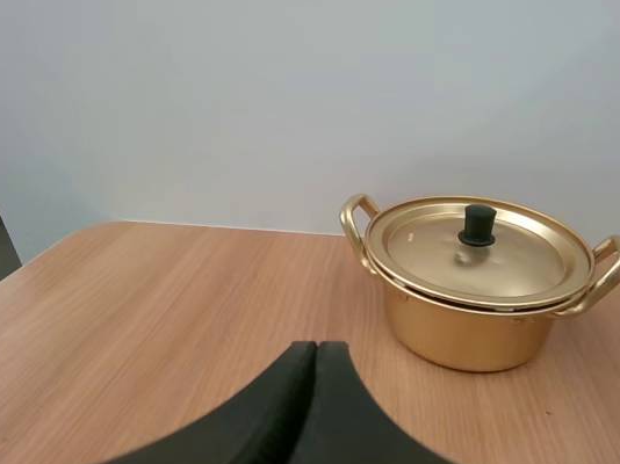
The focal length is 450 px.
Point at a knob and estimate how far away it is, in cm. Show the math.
Position in the image: (480, 216)
Opposite edges: (475, 246), (479, 205)
Span in pixels = sqrt((479 - 475)^2 + (246 - 205)^2) = 41 px
Actual span ≈ 3.1 cm
Depth = focal length * actual span / span in pixels = 450 * 3.1 / 41 = 34.0 cm
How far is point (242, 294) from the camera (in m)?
0.401
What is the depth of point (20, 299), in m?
0.383
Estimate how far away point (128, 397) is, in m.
0.294
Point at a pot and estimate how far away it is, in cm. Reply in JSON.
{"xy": [480, 274], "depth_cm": 30.2}
